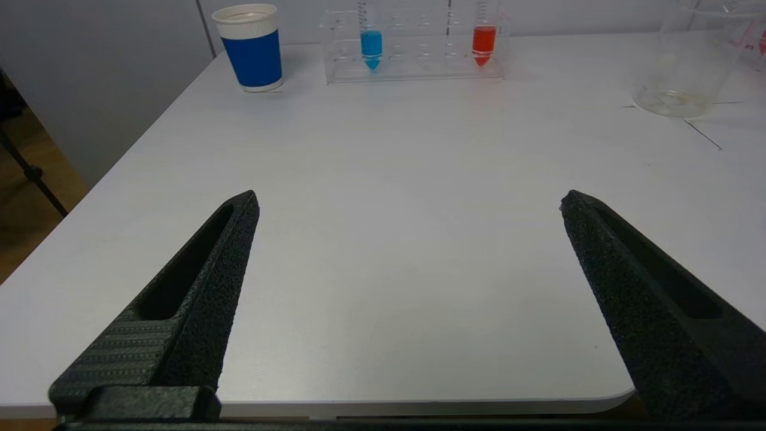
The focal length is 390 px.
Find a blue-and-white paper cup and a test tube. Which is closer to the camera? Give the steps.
Blue-and-white paper cup: pixel (246, 21), depth ≈ 45.5 cm
Test tube: pixel (371, 35), depth ≈ 50.2 cm
Comparison: 45.5 < 50.2
Closer to the camera: blue-and-white paper cup
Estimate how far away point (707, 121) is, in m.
0.418
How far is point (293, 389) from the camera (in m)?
0.215
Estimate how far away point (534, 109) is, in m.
0.454
